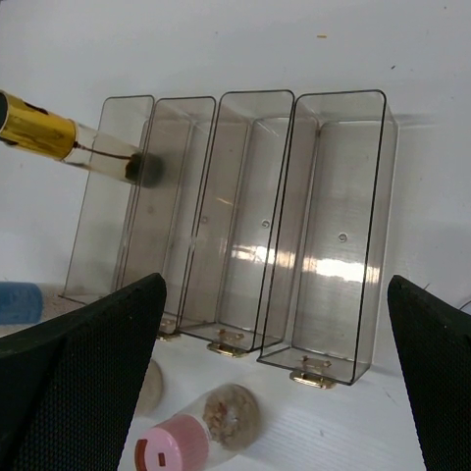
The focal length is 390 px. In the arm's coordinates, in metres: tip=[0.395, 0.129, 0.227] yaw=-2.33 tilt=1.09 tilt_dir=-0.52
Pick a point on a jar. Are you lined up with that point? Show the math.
Jar: at (206, 434)
Where the gripper would land, going straight down: (385, 291)
Gap right in the picture ≈ -0.132 m
Gap up in the picture ≈ -0.114 m
Picture right, in the arm's axes = (cos(yaw), sin(yaw)) = (cos(-2.33), sin(-2.33)) = (-0.688, -0.725)
Picture up, in the arm's axes = (-sin(yaw), cos(yaw)) = (0.725, -0.688)
Move = gap right · picture right + gap up · picture up = -0.132 · (-0.688, -0.725) + (-0.114) · (0.725, -0.688) = (0.008, 0.174) m
Target = tip + move = (0.395, 0.129) + (0.008, 0.174) = (0.403, 0.303) m
Length of the move = √(0.008² + 0.174²) = 0.174 m
Lined up (within 0.02 m)? 0.174 ≥ 0.02, so no
